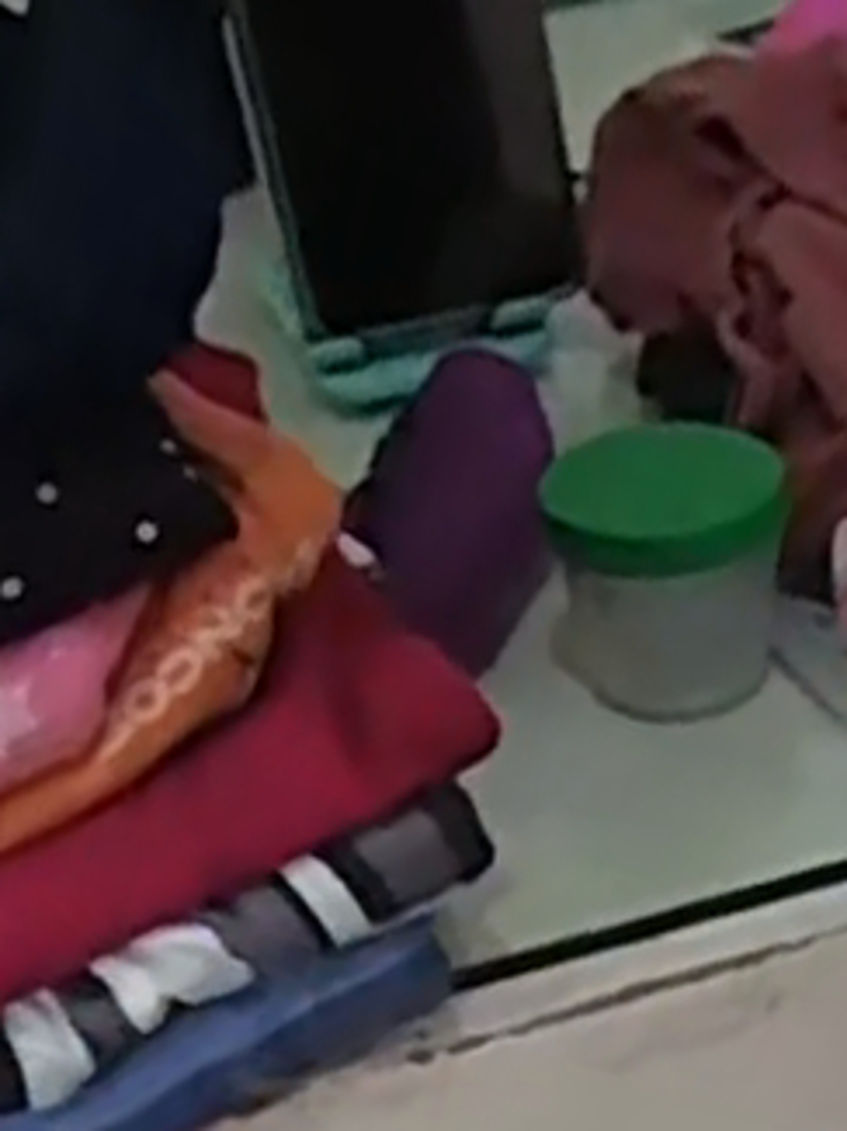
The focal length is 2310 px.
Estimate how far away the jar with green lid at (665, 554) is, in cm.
48.3
